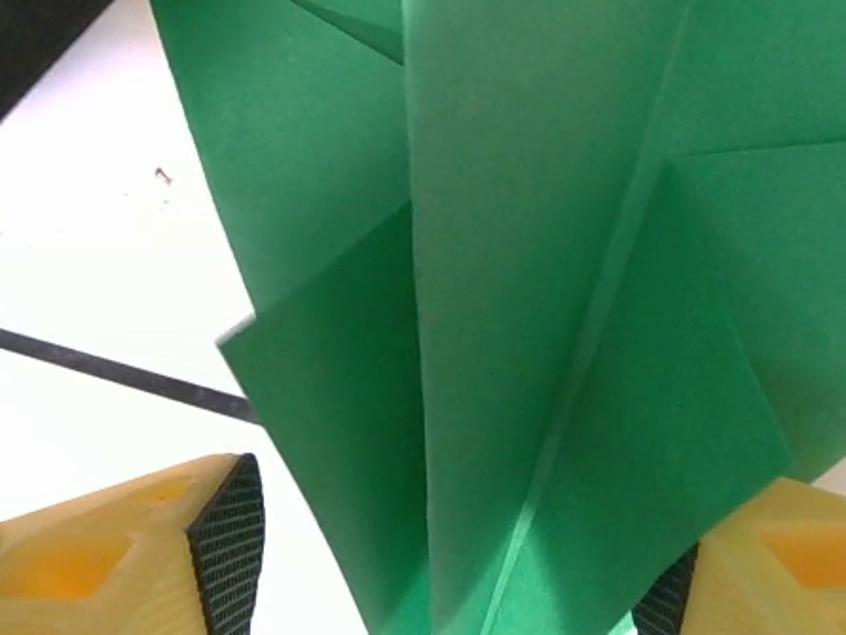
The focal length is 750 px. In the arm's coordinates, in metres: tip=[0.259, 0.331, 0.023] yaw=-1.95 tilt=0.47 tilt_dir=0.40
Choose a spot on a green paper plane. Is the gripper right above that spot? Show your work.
Green paper plane: pixel (577, 129)
Spot straight below the gripper: (452, 472)
Offset right in the image ≈ 0.015 m
Offset up in the image ≈ 0.044 m
Image right, in the arm's axes = (cos(yaw), sin(yaw)) = (cos(-1.95), sin(-1.95)) = (-0.370, -0.929)
Image up, in the arm's axes = (-sin(yaw), cos(yaw)) = (0.929, -0.370)
Move = offset right × image right + offset up × image up = 0.015 × (-0.370, -0.929) + 0.044 × (0.929, -0.370) = (0.035, -0.030) m
Target = tip + move = (0.259, 0.331) + (0.035, -0.030) = (0.294, 0.301) m
Length of the move = √(0.035² + (-0.030)²) = 0.046 m
Lined up (within 0.02 m)? 0.046 ≥ 0.02, so no
